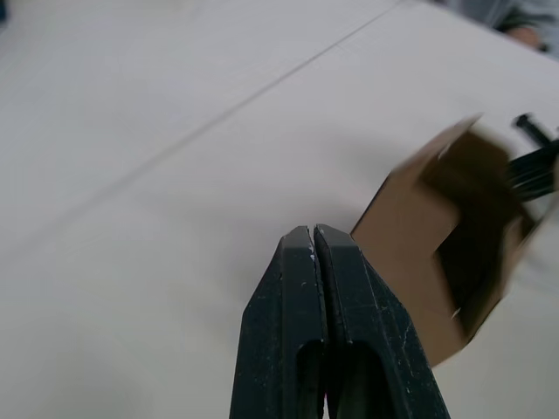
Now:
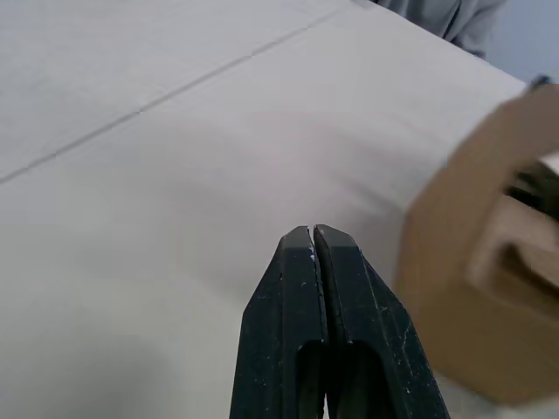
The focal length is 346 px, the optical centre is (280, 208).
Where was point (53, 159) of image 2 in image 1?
[127, 184]
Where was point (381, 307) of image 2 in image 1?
on the gripper
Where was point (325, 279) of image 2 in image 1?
on the gripper
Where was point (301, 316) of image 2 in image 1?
on the gripper
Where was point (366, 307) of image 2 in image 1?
on the gripper
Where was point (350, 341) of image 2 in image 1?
on the gripper
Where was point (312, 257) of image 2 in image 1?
on the gripper
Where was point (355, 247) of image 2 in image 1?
on the gripper
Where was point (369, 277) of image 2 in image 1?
on the gripper
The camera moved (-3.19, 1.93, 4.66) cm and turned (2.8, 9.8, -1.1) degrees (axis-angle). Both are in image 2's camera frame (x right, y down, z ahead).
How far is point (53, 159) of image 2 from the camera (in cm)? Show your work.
In image 1: (127, 184)
Lens distortion: small
Corrected for the turn = (127, 184) rotated by (-2.8, -9.8, 1.1) degrees = (51, 196)
Disparity in y = 196 - 159 = 37 px
Pixels from centre = 196 - 208 = -12 px
Depth = (focal length * move down - pixels from centre * move ahead) / disparity = (346 * 1.93 - (-12) * 4.66) / 37 = (667.78 - (-55.92)) / 37 = 723.7 / 37 = 19.6 cm
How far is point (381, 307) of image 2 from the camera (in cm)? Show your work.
In image 1: it moves with the camera, so can't triangulate
Depth by eye: about 6.3 cm
